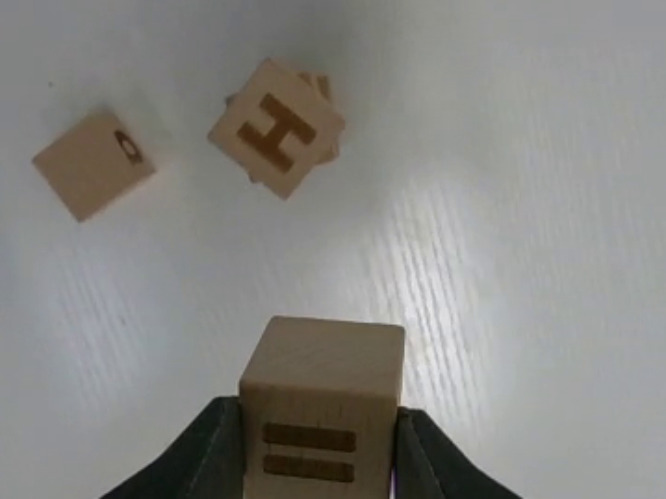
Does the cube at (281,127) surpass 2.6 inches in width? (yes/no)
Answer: No
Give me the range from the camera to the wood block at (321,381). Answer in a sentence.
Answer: As far as I can tell, the wood block at (321,381) is 5.4 inches from the camera.
